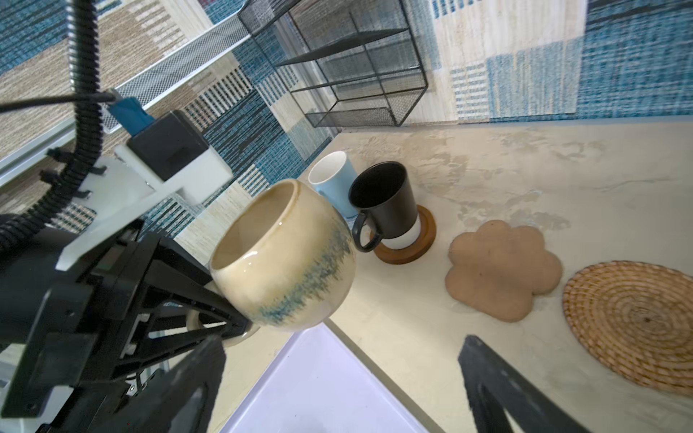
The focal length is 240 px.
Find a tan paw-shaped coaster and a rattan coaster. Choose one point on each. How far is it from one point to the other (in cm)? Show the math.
Tan paw-shaped coaster: pixel (504, 269), depth: about 29.1 cm
Rattan coaster: pixel (626, 301), depth: about 22.2 cm
Offset across the image: about 6.8 cm
Depth offset = 29.1 - 22.2 = 6.9 cm
Total distance = sqrt(offset across the image^2 + depth offset^2) = sqrt(6.8^2 + 6.9^2) = 9.7 cm
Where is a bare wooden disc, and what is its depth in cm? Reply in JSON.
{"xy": [408, 254], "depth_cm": 36.5}
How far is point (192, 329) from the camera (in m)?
0.176
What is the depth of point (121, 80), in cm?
52.0
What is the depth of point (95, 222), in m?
0.128
